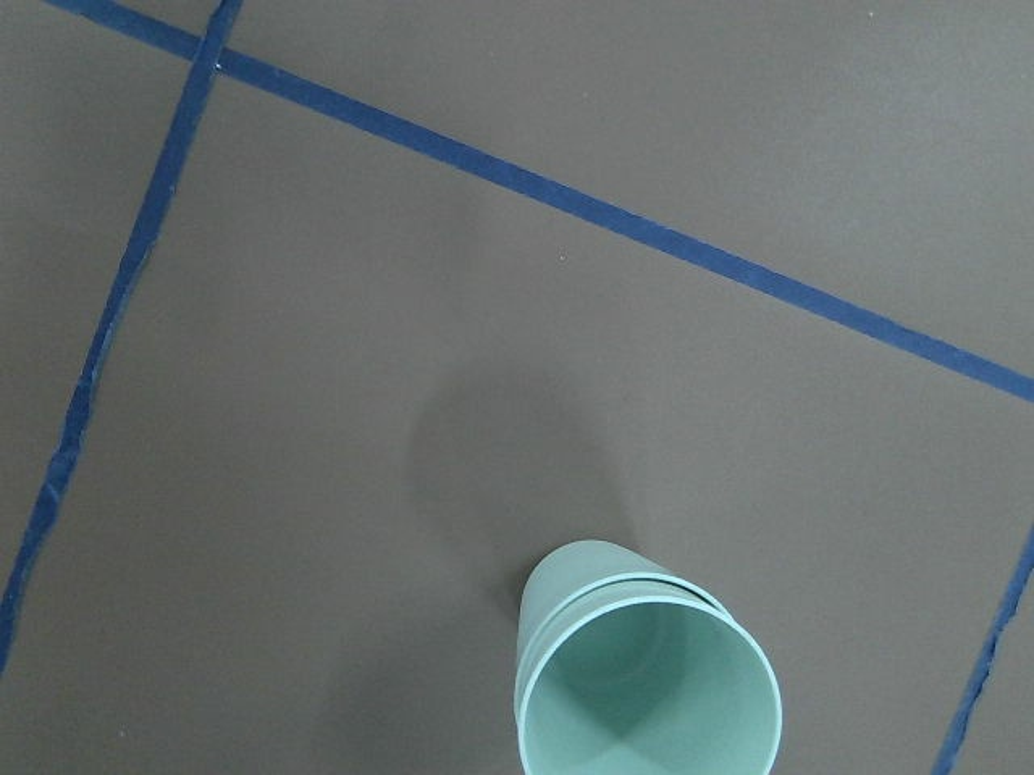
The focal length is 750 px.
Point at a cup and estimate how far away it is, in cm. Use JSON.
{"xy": [643, 682], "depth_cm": 29.2}
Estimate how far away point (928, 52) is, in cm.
31.2
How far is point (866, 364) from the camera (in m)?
0.319
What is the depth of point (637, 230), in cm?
30.6
